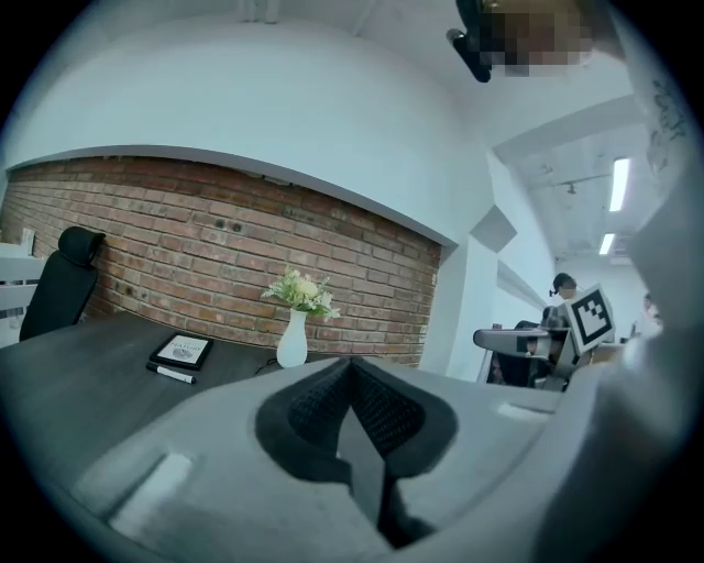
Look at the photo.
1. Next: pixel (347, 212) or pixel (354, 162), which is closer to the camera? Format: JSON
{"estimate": "pixel (354, 162)"}
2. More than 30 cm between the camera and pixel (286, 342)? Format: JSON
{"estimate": true}
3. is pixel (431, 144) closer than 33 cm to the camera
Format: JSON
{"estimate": false}
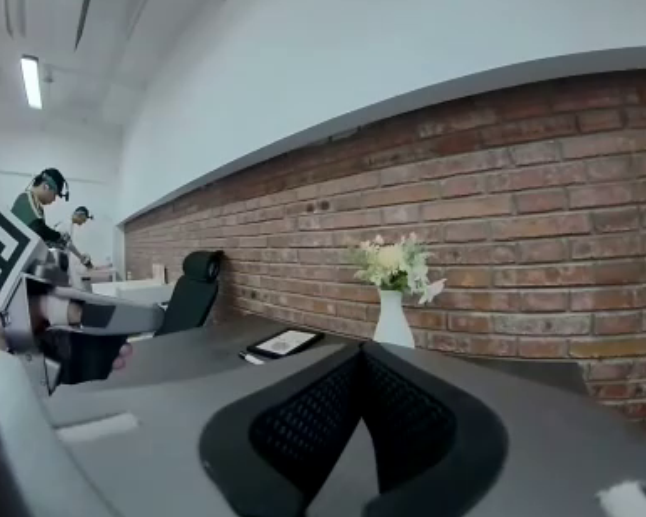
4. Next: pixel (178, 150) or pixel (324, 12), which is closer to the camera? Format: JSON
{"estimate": "pixel (324, 12)"}
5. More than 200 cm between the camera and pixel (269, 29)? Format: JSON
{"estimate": false}
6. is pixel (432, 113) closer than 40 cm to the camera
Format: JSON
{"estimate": false}
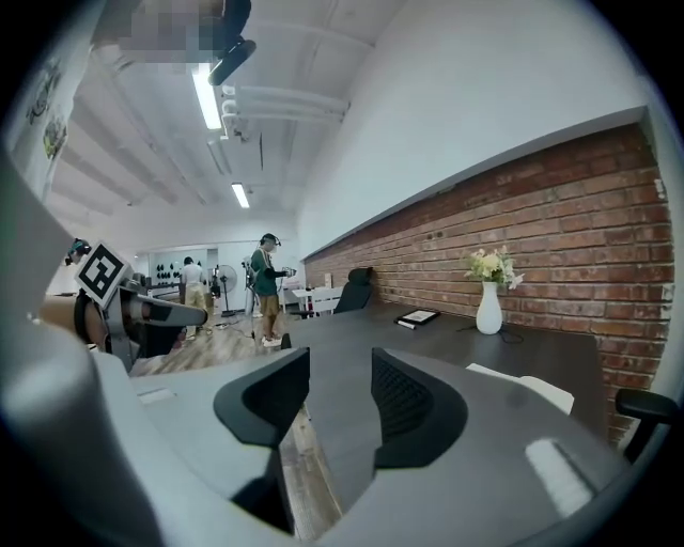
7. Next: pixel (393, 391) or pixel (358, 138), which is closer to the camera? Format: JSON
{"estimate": "pixel (393, 391)"}
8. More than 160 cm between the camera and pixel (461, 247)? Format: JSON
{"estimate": false}
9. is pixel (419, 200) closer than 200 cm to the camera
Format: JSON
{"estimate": true}
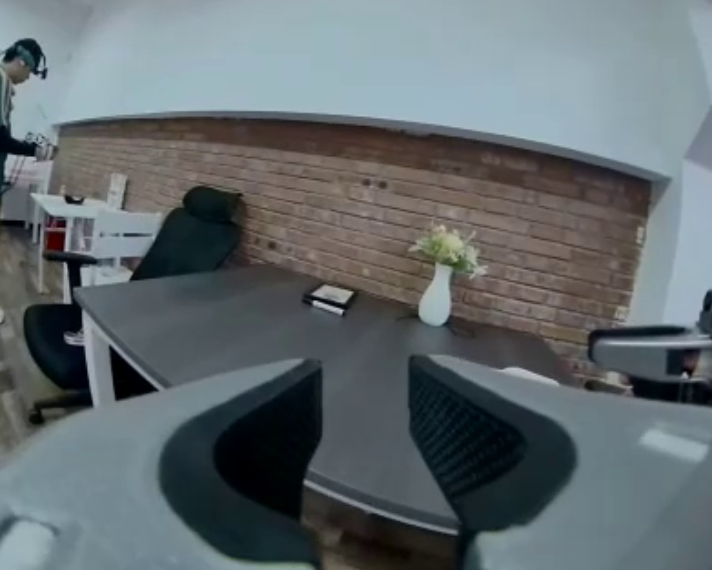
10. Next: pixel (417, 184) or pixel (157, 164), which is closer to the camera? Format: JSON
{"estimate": "pixel (417, 184)"}
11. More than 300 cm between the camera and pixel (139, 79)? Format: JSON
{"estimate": false}
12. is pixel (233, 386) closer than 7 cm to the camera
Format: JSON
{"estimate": false}
